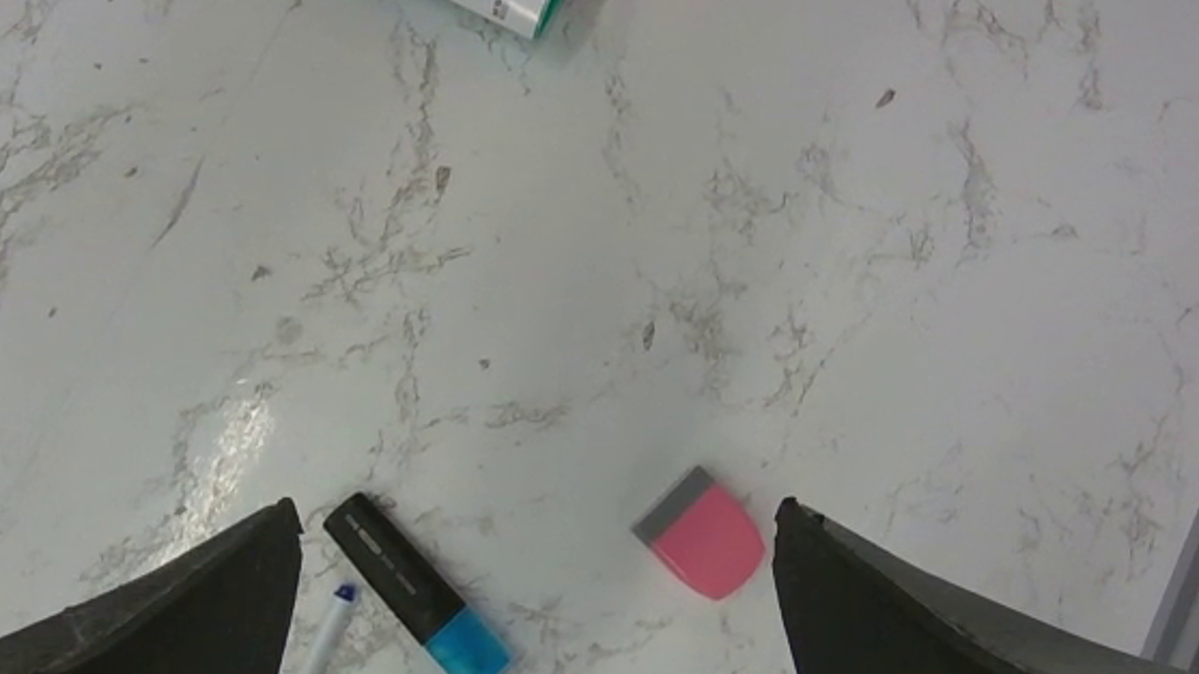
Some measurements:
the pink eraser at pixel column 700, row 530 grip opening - 0.05 metres
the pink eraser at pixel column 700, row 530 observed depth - 0.38 metres
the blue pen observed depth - 0.39 metres
